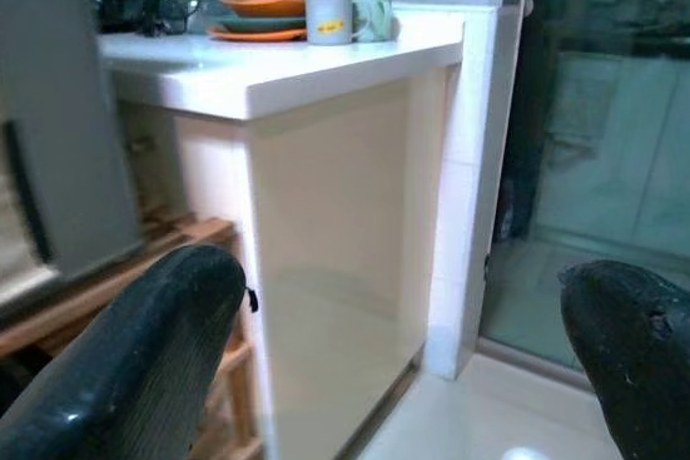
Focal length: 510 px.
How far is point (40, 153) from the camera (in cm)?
42.0
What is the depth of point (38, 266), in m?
0.438
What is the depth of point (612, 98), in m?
0.957
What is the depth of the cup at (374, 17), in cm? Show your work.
Physical size ≈ 6.7 cm
Edges: (354, 18), (393, 17)
Size in pixels = √((393 - 354)² + (18 - 17)²) = 39 px
Distance from the camera = focal length × physical size / size in pixels = 510 × 6.7 / 39 = 87.6 cm
